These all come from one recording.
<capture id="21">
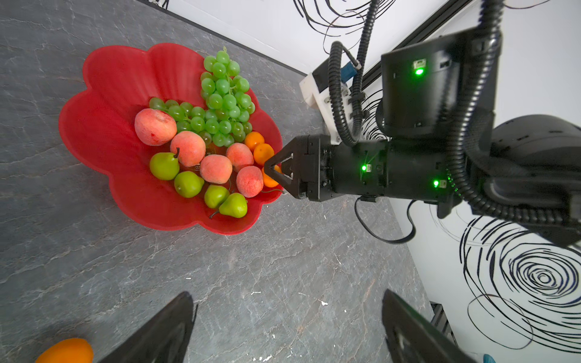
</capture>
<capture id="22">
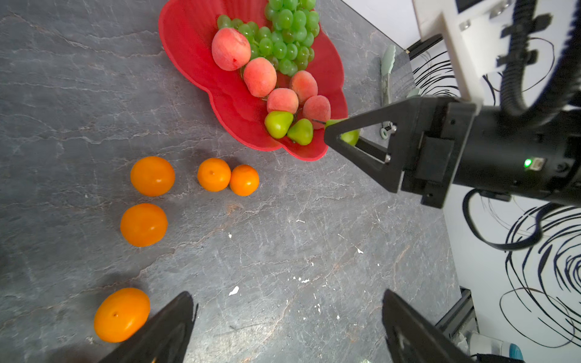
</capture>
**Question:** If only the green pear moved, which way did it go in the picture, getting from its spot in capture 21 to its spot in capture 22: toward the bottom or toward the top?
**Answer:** toward the top

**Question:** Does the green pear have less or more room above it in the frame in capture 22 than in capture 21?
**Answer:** less

